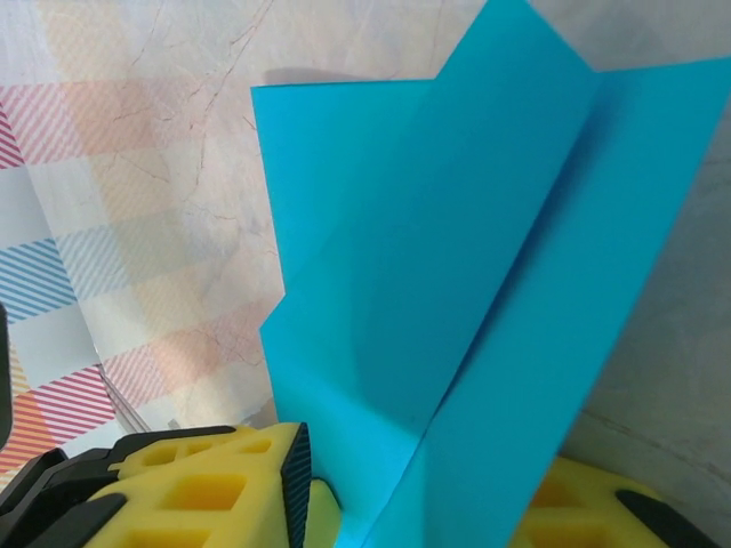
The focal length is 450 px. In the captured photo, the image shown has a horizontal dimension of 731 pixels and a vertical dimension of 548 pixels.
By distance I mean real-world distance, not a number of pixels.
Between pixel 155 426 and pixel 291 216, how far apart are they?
35.5 centimetres

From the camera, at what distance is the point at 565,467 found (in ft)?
0.23

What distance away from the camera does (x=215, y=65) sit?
0.386 feet

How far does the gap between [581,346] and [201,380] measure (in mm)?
213

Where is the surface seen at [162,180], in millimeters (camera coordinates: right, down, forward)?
(-77, -37, 175)

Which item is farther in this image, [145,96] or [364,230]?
[145,96]

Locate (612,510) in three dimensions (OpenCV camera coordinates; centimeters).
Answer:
(3.2, 3.0, 5.7)

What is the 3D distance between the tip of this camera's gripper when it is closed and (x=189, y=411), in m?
0.21

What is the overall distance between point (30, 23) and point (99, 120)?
0.10 m

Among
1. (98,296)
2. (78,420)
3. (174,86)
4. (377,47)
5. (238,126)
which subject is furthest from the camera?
(78,420)

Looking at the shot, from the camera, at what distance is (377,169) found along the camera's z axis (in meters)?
0.08

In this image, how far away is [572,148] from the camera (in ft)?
0.16

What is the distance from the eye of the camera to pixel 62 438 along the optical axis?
578mm

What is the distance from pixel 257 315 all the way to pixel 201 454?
0.08 meters

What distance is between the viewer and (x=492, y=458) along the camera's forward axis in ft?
0.20

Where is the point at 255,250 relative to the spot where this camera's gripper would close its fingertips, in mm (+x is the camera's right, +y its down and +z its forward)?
(-33, -43, 42)

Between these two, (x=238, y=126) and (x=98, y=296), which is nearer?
(x=238, y=126)

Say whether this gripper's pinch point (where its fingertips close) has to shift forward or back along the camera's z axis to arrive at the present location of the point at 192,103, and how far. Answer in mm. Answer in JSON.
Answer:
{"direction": "forward", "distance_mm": 42}

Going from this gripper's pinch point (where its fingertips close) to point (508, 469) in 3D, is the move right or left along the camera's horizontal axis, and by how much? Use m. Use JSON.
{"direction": "right", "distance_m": 0.018}

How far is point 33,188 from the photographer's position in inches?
20.19

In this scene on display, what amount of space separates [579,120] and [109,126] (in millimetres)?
218

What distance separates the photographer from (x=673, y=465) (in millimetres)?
61

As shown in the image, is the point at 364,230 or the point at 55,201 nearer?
the point at 364,230

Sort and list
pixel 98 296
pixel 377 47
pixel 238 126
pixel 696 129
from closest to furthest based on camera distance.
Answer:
1. pixel 696 129
2. pixel 377 47
3. pixel 238 126
4. pixel 98 296

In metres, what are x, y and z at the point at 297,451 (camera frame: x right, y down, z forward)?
(-0.011, 0.031, 0.078)

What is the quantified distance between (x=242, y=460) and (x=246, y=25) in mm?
92

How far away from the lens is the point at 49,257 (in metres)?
0.54
